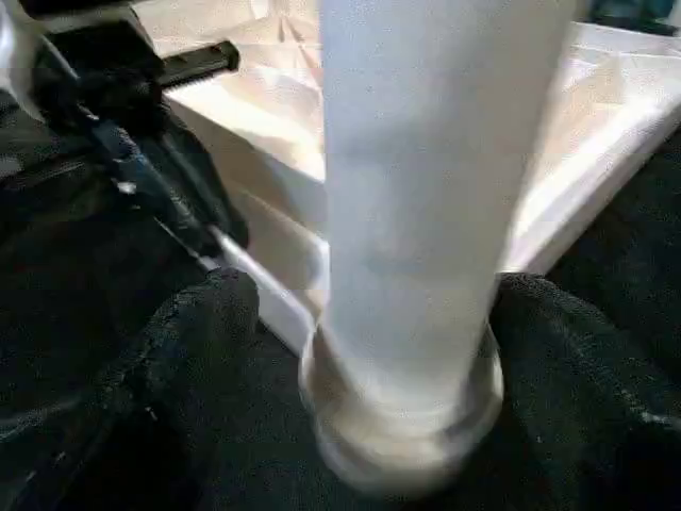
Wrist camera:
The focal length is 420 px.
distance from camera to the spot at (313, 491) = 5.5in.
the spot at (299, 471) distance from viewpoint = 5.7in.
lens-to-spot at (297, 483) distance = 5.6in.
d(the spot at (313, 491), the spot at (299, 471)) = 0.3in.
